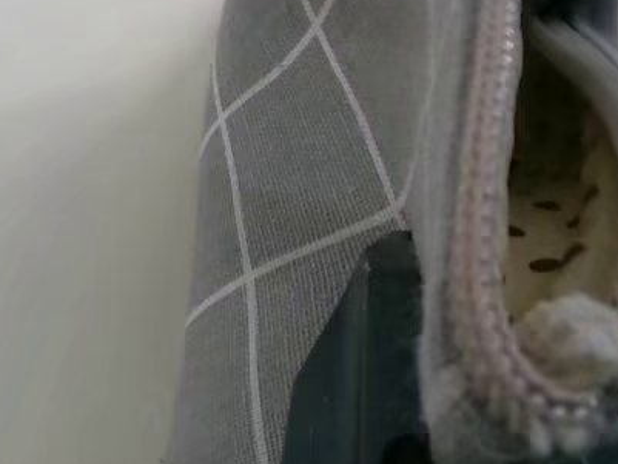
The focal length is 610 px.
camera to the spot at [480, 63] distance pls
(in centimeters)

6.1 cm

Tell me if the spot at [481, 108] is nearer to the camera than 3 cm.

No

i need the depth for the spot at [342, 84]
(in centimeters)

11.4 cm

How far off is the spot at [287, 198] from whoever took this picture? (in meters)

0.117 m

